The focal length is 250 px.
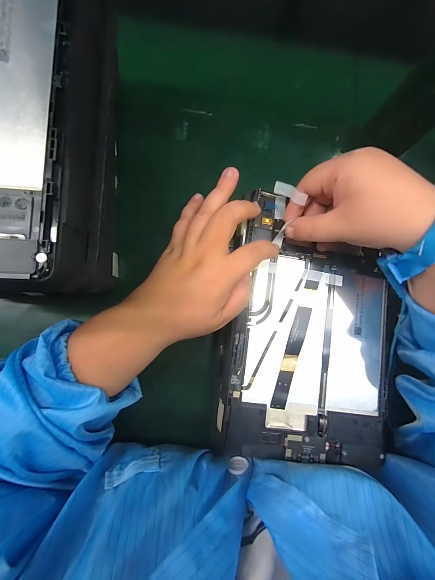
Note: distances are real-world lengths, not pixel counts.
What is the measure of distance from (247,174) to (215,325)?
0.190 meters

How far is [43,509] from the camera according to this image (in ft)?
0.550

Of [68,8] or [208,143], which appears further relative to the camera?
[208,143]

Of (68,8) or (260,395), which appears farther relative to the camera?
(260,395)

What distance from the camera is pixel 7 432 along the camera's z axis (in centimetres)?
16.4

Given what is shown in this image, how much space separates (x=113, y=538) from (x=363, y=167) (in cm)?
27.9

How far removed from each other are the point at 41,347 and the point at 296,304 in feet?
0.686

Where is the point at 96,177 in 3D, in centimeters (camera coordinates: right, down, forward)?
(-9.0, -8.4, 18.8)

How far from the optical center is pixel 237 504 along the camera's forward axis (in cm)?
17.4

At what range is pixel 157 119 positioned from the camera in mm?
286

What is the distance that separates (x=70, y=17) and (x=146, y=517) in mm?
295

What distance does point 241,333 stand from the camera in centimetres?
22.3

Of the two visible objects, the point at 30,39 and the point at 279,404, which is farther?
the point at 279,404

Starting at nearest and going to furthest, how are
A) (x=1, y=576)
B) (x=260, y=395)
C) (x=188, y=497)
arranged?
(x=1, y=576) → (x=188, y=497) → (x=260, y=395)

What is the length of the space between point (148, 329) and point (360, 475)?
7.65 inches

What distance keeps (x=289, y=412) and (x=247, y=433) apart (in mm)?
41

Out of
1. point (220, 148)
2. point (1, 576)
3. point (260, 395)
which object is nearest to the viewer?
point (1, 576)

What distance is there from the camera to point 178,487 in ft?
0.588

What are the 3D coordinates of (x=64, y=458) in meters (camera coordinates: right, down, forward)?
(-0.114, 0.125, 0.188)

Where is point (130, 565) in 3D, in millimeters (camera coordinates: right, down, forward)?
(-48, 152, 139)

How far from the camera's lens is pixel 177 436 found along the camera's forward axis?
0.255m

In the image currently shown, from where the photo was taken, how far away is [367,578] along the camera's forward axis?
129 millimetres

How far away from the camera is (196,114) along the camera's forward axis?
0.970 ft
